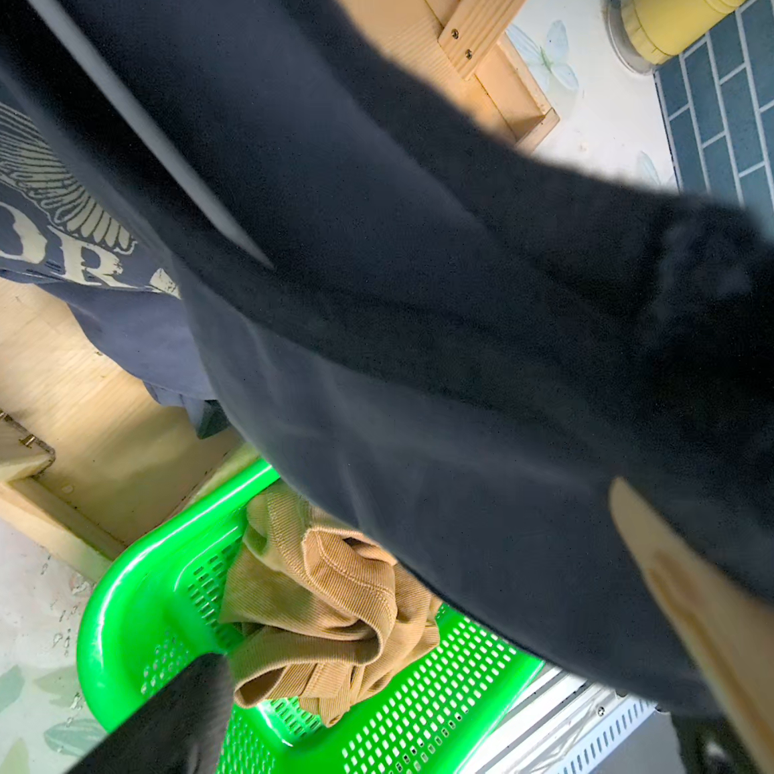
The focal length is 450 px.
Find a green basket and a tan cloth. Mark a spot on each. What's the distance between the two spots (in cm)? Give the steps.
Green basket: pixel (149, 625), depth ≈ 29.9 cm
Tan cloth: pixel (337, 613), depth ≈ 31.6 cm
Difference across the image ≈ 12.0 cm
Depth difference = 31.6 - 29.9 = 1.7 cm
Total distance = √(difference across the image² + depth difference²) = √(12.0² + 1.7²) = 12.1 cm
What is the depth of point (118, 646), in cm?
25.6
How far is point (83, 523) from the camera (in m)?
0.30
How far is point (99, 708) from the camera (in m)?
0.24
